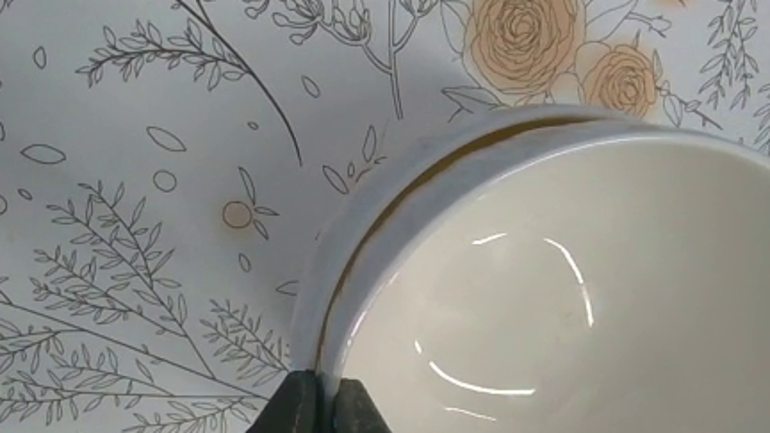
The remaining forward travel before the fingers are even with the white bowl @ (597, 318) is 4.0 cm.
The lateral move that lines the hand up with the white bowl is 7.5 cm right.
